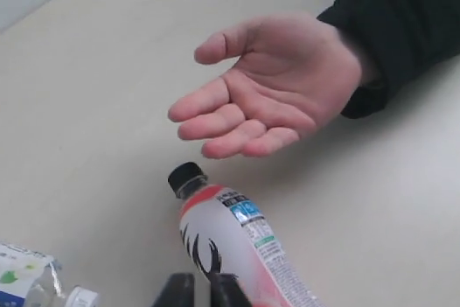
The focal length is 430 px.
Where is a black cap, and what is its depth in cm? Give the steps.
Position in the image: (189, 170)
Edges: (171, 185), (198, 167)
Span in pixels = √((198 − 171)² + (185 − 167)²) = 32 px
True span ≈ 2.8 cm
Depth = focal length × true span / span in pixels = 430 × 2.8 / 32 = 37.6 cm
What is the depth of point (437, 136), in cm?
42.9
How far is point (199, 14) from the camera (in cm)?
50.2
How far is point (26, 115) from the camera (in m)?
0.442
